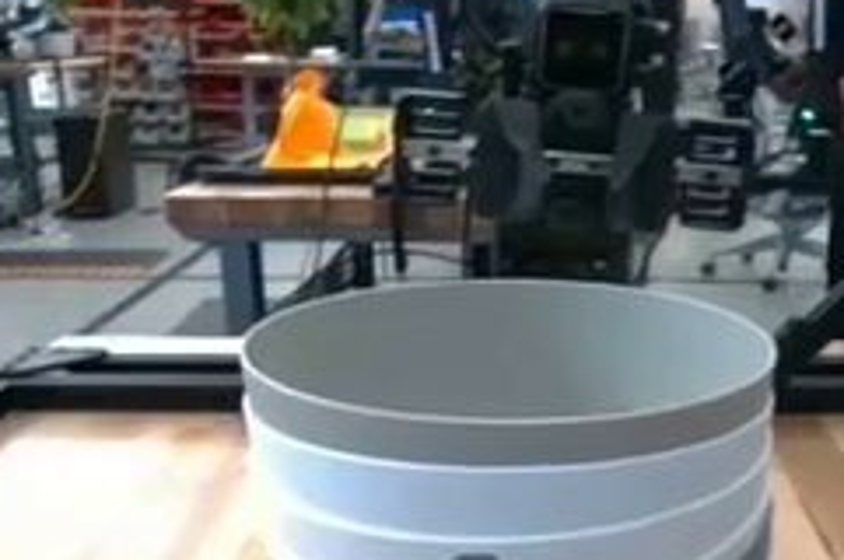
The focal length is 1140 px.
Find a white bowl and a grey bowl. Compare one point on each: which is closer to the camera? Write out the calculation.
White bowl: pixel (418, 498), depth ≈ 28.2 cm
Grey bowl: pixel (502, 372), depth ≈ 40.6 cm
Compare the depths: 28.2 < 40.6
Closer: white bowl
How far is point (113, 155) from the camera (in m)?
5.615
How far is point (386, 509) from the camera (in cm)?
28.6
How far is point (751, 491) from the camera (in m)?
0.330
